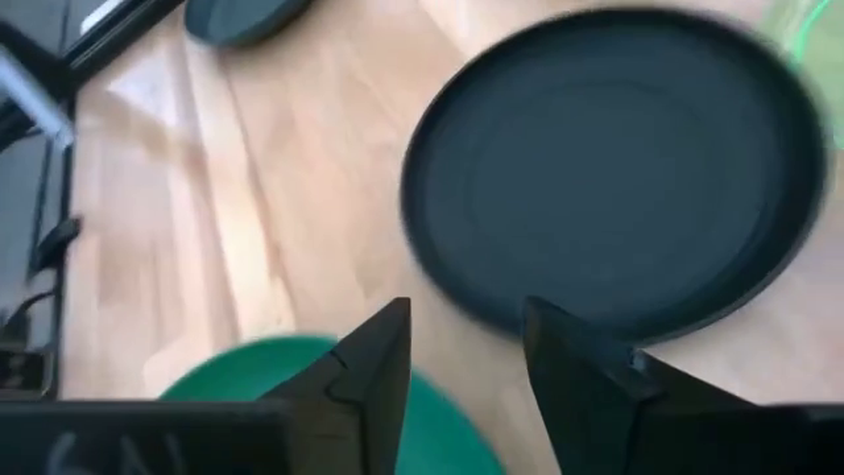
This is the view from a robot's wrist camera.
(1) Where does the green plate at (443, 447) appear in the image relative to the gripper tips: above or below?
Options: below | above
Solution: below
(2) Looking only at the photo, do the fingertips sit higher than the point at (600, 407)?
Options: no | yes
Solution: yes
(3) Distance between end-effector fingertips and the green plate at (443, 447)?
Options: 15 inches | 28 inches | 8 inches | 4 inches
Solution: 4 inches
